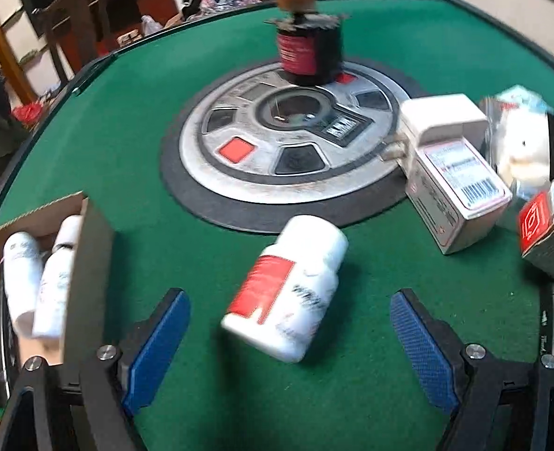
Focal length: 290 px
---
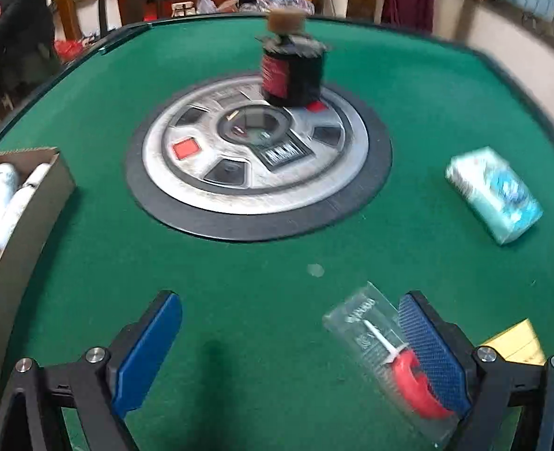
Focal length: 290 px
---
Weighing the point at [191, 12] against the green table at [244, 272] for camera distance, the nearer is the green table at [244, 272].
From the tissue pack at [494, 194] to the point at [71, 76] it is 23.6 inches.
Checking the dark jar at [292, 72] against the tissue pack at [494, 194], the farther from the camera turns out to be the dark jar.
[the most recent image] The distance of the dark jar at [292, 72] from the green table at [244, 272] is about 6.7 inches.
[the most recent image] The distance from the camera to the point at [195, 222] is 7.0 inches.
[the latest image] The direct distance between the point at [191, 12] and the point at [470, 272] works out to 93.9 inches.
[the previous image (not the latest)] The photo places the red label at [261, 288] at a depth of 4.1 inches.
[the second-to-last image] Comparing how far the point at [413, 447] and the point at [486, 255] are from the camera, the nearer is the point at [413, 447].
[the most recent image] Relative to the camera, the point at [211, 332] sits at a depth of 5.4 inches.
